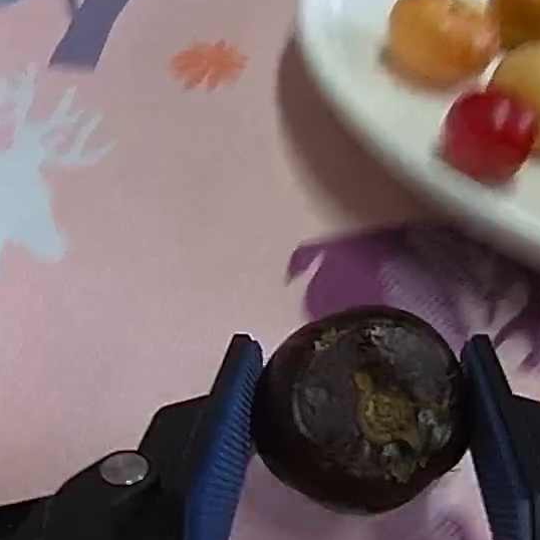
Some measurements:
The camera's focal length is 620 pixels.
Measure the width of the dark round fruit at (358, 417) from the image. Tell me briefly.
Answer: Around 1.6 in, I'd say.
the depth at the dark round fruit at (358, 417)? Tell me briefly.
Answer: Looks like 4.1 in.
